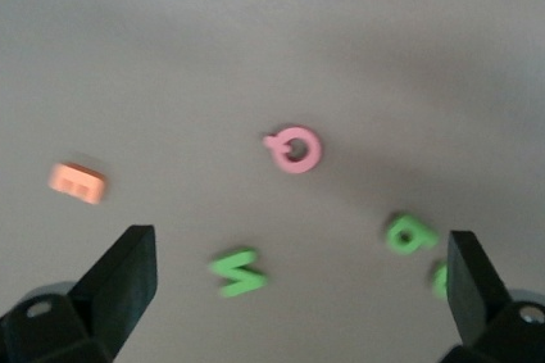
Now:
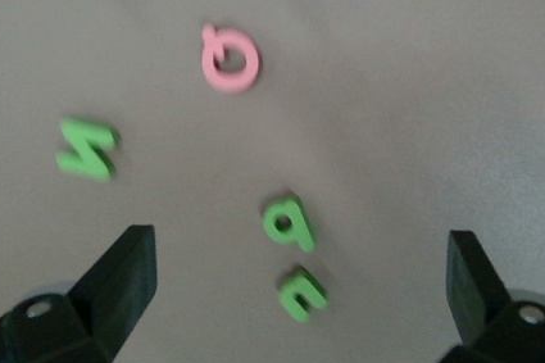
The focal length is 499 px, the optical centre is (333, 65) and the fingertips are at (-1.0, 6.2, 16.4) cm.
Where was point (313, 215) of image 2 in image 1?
[423, 217]
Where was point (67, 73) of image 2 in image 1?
[192, 230]
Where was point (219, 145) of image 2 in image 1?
[326, 210]
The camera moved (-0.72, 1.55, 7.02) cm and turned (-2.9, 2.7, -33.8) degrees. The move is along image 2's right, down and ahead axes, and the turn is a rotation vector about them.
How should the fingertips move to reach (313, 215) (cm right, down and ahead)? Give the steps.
In image 1: (423, 217)
Lens distortion: small
Without the rotation = (423, 217) rotated by (2.9, -2.7, 33.8) degrees = (309, 208)
Parallax in y = 208 - 215 = -7 px, too small to triangulate
Depth by eye ~ 29.9 cm
Right of the camera = (x - centre x) * depth / focal length = (313 - 333) * 29.9 / 499 = -1.2 cm
Down from the camera = (y - centre y) * depth / focal length = (215 - 65) * 29.9 / 499 = 9.0 cm
Offset = (right, down, depth) - fingertips = (-1.2, 9.0, 29.9) - (-1.0, 6.2, 16.4) = (-0.2, 2.8, 13.5) cm
Between the fingers? no
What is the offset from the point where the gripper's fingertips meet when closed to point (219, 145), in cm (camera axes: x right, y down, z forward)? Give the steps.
In image 1: (326, 210)
Lens distortion: small, but the shift is too small to rely on once the turn is undone
Depth by eye ~ 29.5 cm
Right of the camera = (x - centre x) * depth / focal length = (219 - 333) * 29.5 / 499 = -6.7 cm
Down from the camera = (y - centre y) * depth / focal length = (145 - 65) * 29.5 / 499 = 4.7 cm
Offset = (right, down, depth) - fingertips = (-6.7, 4.7, 29.5) - (-1.0, 6.2, 16.4) = (-5.7, -1.5, 13.1) cm
Between the fingers? no
